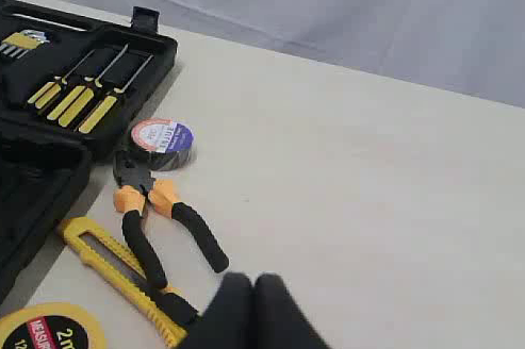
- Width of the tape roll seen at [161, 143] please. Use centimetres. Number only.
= 5.1
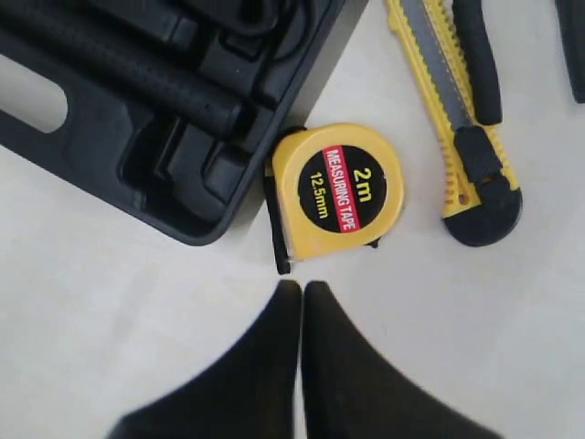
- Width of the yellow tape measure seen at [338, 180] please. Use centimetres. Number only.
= 6.5
